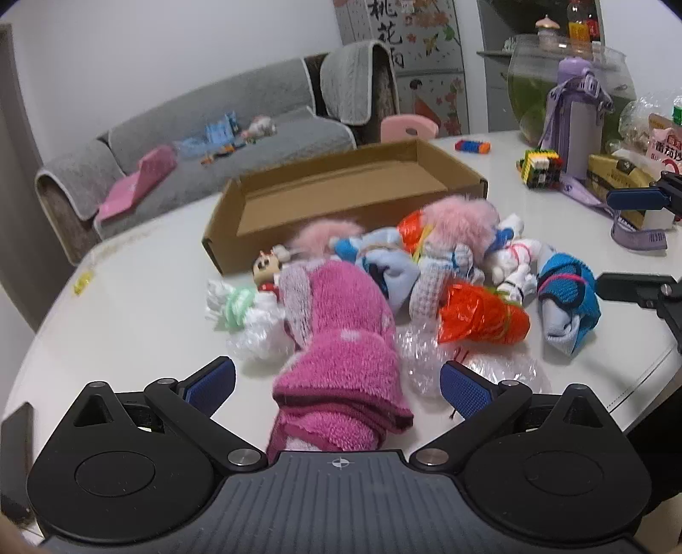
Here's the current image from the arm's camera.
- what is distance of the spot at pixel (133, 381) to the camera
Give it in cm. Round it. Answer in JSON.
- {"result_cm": 25}
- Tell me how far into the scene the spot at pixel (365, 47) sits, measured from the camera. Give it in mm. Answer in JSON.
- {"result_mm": 940}
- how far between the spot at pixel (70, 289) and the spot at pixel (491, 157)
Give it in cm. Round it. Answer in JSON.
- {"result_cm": 83}
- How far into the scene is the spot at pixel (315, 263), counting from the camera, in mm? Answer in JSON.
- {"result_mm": 210}
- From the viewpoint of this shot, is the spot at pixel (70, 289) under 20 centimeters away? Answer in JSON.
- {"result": false}
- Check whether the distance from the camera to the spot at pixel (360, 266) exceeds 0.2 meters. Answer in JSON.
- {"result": true}
